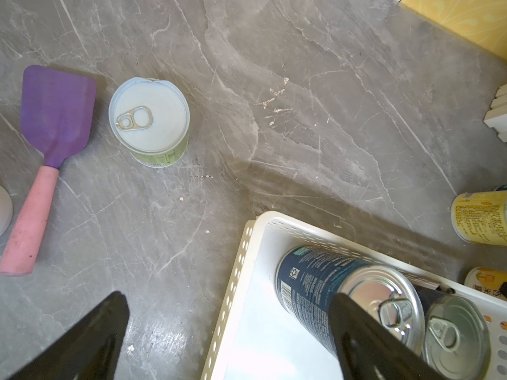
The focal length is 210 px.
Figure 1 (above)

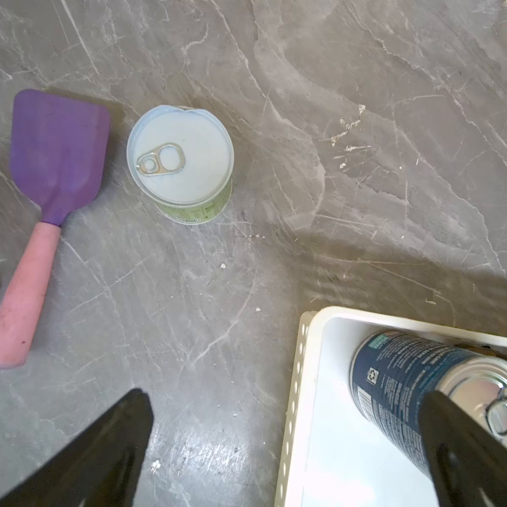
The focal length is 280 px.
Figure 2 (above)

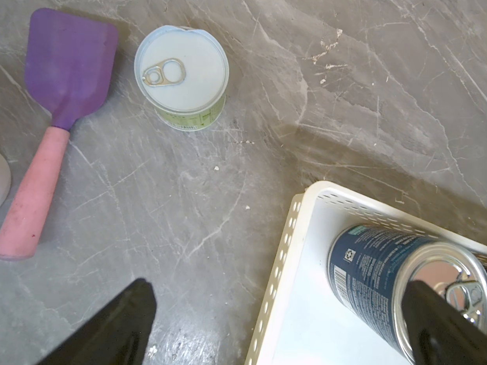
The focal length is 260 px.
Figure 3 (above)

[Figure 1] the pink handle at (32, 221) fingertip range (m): 0.22
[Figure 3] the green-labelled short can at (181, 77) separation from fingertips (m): 0.18
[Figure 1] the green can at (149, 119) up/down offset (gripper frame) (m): up by 0.05
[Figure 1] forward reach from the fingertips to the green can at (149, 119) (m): 0.15
